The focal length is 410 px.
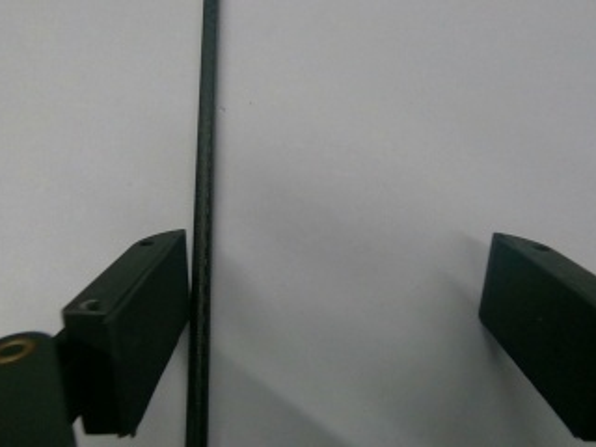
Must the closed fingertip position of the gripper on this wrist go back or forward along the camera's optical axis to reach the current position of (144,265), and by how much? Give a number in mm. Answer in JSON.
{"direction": "back", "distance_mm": 37}

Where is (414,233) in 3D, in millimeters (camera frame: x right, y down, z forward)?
(34, 3, 118)

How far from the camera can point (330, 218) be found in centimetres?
11.9

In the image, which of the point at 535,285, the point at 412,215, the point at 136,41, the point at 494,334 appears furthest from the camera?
the point at 136,41

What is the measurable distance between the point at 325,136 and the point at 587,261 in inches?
3.33

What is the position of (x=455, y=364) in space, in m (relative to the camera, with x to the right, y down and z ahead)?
(0.041, 0.036, 0.104)

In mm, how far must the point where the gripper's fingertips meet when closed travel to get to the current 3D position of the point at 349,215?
13

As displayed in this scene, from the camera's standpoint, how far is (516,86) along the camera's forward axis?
0.139m

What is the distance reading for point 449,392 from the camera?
10.2 centimetres

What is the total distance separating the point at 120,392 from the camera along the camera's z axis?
0.210 feet

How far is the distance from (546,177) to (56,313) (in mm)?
148

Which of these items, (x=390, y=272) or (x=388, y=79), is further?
(x=388, y=79)

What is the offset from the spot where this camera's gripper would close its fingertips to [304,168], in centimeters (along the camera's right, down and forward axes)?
(-0.6, -2.3, 1.3)

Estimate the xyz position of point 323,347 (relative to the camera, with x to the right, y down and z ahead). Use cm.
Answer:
(0.7, 3.2, 10.5)

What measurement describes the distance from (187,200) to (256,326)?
0.043 m

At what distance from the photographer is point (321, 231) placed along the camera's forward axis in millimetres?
117

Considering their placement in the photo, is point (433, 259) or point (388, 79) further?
point (388, 79)

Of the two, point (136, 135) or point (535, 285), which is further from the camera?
point (136, 135)

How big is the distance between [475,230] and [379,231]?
29 mm

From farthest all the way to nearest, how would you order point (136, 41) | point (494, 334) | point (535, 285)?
point (136, 41)
point (494, 334)
point (535, 285)

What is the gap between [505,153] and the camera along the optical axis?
0.421 ft

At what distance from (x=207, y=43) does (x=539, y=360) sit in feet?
0.453

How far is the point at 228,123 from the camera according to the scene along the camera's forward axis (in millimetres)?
132

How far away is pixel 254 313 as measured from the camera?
108mm

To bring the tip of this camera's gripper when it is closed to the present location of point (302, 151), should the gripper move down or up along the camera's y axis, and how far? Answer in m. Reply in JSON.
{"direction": "up", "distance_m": 0.029}

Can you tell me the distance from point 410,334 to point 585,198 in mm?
70

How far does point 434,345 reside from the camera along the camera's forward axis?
10.6cm
